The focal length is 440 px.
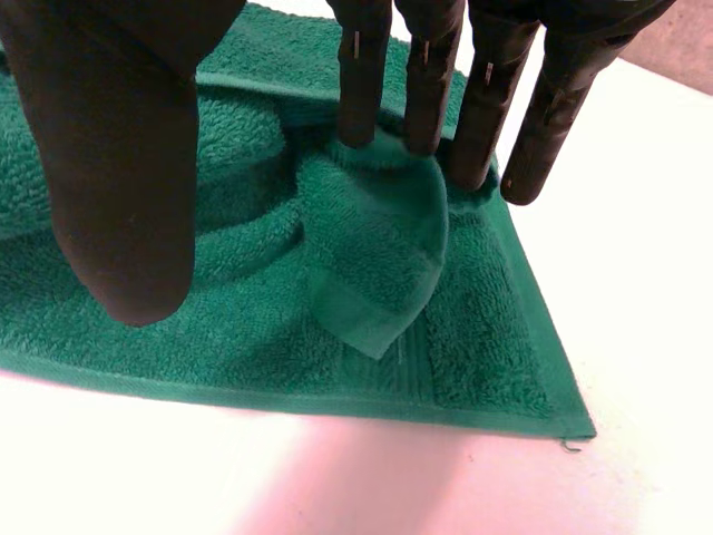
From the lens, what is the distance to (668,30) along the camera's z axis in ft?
1.848

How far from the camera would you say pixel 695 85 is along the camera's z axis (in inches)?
22.30

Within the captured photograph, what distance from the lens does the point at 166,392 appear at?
16.9 centimetres

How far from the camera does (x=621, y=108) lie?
475 millimetres

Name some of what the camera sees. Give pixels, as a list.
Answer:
- towel (224, 323)
- counter (624, 280)

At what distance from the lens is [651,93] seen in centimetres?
53.0

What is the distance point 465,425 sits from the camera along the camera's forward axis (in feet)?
0.588

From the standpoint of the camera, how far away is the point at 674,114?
49.3 cm

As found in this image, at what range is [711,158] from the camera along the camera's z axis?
41.9cm
